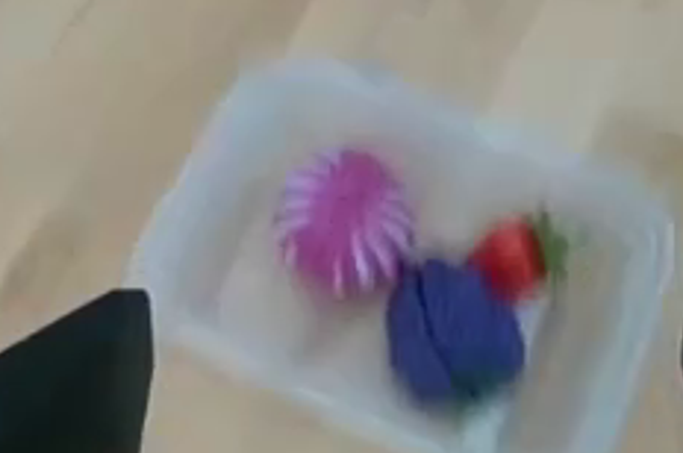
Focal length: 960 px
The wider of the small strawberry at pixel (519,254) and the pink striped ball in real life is the pink striped ball.
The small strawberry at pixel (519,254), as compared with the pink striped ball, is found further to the right in the image.
